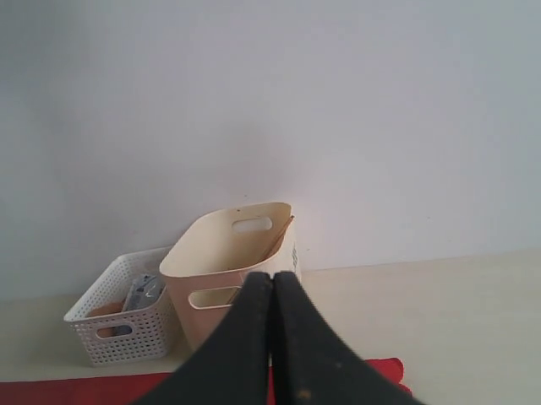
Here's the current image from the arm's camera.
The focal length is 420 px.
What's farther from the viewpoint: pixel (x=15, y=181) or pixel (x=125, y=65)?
I'd go with pixel (x=15, y=181).

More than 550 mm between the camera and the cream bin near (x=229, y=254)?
yes

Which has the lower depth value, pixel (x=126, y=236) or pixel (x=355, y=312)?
Pixel (x=355, y=312).

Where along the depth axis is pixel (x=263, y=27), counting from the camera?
Its depth is about 641 mm.

